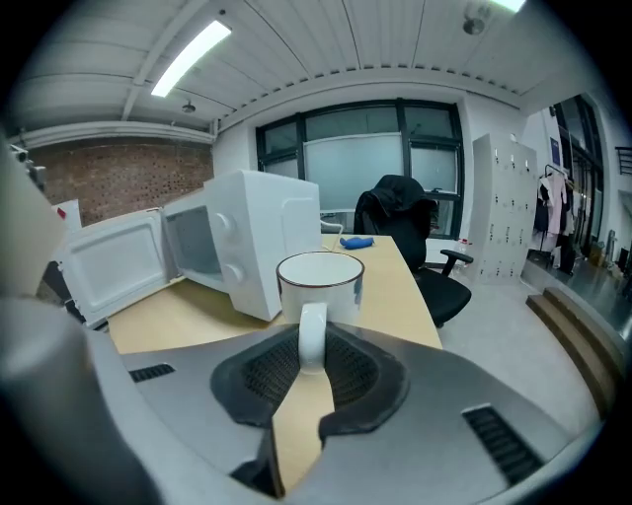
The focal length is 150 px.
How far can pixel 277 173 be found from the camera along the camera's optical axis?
274.4 centimetres

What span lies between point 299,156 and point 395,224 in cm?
225.3

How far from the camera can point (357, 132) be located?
2090 millimetres

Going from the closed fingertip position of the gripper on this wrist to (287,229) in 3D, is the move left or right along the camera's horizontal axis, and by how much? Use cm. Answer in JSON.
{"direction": "left", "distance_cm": 4.2}

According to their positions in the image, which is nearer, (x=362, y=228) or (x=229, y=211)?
(x=229, y=211)

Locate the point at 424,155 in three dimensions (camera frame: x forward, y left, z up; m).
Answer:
(1.766, -1.697, 1.460)

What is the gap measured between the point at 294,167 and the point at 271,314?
291.0 centimetres

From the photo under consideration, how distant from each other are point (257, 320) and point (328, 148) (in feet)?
9.159

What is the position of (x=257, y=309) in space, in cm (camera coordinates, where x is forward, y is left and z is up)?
(24.7, 10.0, -10.5)

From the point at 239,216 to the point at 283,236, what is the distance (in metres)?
0.095

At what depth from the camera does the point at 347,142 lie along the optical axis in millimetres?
2159

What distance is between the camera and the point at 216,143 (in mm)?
2569

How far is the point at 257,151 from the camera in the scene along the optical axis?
263.8cm

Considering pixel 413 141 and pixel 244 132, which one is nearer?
pixel 413 141

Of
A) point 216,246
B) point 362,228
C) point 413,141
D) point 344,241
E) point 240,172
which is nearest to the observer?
point 240,172

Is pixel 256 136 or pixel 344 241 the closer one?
pixel 344 241

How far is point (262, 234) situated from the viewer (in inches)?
8.47

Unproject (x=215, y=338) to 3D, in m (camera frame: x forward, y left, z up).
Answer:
(0.222, 0.180, -0.163)

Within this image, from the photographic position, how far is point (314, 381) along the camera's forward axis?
0.163m

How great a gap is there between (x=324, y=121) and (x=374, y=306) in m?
3.065

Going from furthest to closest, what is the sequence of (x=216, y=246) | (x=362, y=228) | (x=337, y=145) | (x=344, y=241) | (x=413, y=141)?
1. (x=337, y=145)
2. (x=413, y=141)
3. (x=362, y=228)
4. (x=344, y=241)
5. (x=216, y=246)

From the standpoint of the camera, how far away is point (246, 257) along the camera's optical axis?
213 mm

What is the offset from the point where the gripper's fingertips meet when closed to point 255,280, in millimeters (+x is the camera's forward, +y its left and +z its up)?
(116, 84, 5)

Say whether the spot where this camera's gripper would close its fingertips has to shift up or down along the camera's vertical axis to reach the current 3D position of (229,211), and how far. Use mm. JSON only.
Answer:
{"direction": "up", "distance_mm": 108}

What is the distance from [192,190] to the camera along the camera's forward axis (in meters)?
2.453

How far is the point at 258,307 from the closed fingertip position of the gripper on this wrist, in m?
0.170

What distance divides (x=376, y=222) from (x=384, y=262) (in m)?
0.510
